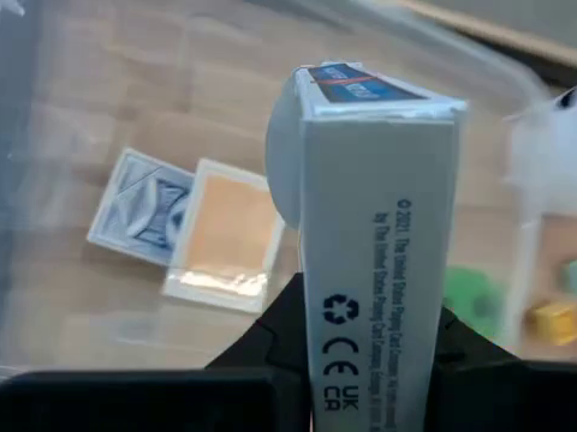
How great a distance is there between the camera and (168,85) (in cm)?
28.8

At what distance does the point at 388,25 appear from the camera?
331mm

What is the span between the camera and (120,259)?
0.920 feet

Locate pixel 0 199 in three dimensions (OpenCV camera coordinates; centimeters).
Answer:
(-19.1, -1.1, 26.3)

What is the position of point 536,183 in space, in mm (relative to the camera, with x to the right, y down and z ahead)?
(226, -30, 344)

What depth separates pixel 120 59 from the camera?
280 mm

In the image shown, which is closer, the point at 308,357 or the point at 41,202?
the point at 308,357

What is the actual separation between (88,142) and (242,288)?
148 mm

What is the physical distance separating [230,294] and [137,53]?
0.18 metres

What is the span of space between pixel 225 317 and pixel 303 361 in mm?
249

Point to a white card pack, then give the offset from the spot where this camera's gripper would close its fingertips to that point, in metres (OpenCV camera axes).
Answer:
(379, 204), offset (-0.003, -0.022, -0.060)

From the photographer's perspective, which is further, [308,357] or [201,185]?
[201,185]

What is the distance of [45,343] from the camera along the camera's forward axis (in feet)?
0.89

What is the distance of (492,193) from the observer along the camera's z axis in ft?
1.18

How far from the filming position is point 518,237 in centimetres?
36.6

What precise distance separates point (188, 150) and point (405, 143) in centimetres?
26.4

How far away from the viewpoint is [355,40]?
0.32 metres
